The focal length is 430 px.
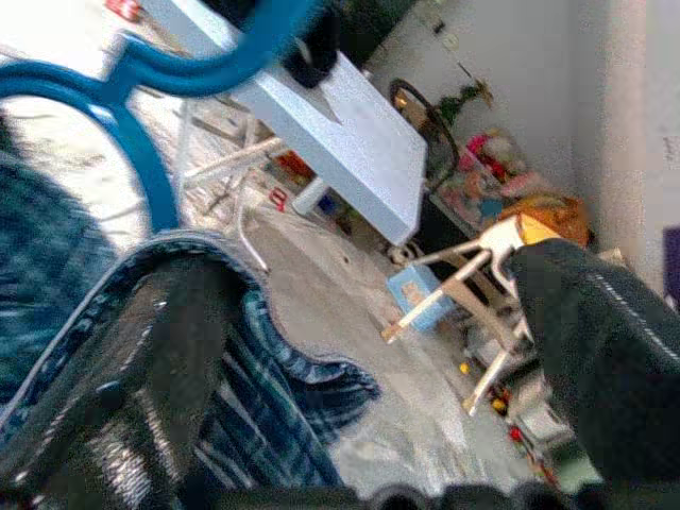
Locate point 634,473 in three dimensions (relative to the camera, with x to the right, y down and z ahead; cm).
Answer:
(4.5, 3.3, 6.4)

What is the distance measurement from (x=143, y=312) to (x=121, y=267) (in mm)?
21

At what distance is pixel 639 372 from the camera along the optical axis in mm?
62

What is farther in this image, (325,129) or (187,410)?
(325,129)

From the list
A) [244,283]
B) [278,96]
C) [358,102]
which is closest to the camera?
[244,283]

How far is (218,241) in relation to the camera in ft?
0.29

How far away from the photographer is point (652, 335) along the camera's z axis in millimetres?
60

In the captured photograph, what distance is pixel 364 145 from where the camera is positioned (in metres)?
0.81

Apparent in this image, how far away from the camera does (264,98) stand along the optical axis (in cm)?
66.7

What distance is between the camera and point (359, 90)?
1.09 m

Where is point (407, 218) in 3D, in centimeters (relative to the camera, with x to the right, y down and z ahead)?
(11.5, -5.4, 71.4)

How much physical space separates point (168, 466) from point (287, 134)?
2.167 feet

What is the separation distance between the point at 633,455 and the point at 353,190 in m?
0.65

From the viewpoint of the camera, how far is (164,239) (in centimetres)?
8.4

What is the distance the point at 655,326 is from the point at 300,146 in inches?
26.03

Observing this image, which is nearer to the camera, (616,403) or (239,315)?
(616,403)

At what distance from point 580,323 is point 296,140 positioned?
65.1cm

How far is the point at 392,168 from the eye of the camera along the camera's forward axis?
840mm

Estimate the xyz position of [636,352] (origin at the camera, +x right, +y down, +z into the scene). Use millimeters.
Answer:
(43, 15, 62)

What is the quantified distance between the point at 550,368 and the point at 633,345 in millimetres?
22

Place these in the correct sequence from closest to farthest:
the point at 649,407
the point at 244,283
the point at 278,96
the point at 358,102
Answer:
the point at 649,407
the point at 244,283
the point at 278,96
the point at 358,102

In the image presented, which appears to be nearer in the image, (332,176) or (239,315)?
(239,315)

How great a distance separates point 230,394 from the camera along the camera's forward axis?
4.04 inches
